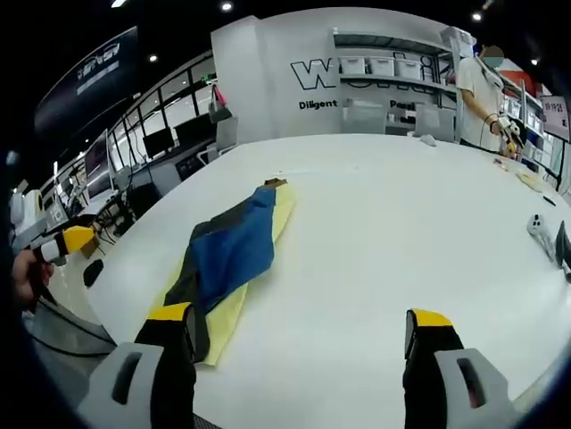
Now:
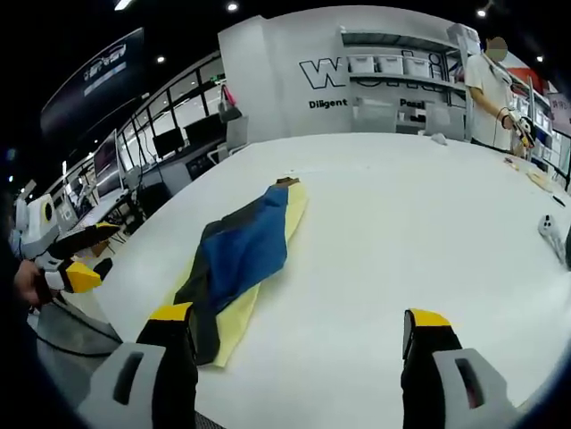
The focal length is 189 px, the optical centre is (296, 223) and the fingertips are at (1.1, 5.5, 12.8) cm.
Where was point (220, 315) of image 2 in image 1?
[209, 315]
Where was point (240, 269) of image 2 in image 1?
[228, 269]
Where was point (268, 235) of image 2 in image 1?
[255, 236]
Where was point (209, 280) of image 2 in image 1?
[198, 280]
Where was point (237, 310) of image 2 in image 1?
[226, 310]
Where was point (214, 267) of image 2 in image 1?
[203, 268]
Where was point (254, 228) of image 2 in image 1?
[242, 229]
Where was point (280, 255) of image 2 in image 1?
[267, 255]
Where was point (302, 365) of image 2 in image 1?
[291, 363]
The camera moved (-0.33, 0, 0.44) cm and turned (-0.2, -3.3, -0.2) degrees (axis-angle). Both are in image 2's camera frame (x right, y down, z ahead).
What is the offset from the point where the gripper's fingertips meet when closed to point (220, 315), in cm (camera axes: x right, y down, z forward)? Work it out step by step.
Match in image 1: (209, 315)
Lens distortion: too large to triangulate
Depth ≈ 20.6 cm
Right of the camera ≈ -9.7 cm
Down from the camera ≈ 11.7 cm
From the fingertips = (right, down, depth) − fingertips = (-9.7, 11.7, 20.6) − (1.1, 5.5, 12.8) = (-10.8, 6.2, 7.8) cm
Between the fingers? no
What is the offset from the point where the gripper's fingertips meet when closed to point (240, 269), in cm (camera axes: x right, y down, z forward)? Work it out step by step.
Match in image 1: (228, 269)
Lens distortion: small
Without the rotation = (228, 269) rotated by (0.2, 3.3, 0.2) degrees = (240, 267)
Disparity in y = 267 − 269 = -2 px, too small to triangulate
Depth ≈ 22.6 cm
Right of the camera ≈ -7.1 cm
Down from the camera ≈ 5.7 cm
From the fingertips = (right, down, depth) − fingertips = (-7.1, 5.7, 22.6) − (1.1, 5.5, 12.8) = (-8.2, 0.2, 9.8) cm
Between the fingers? no
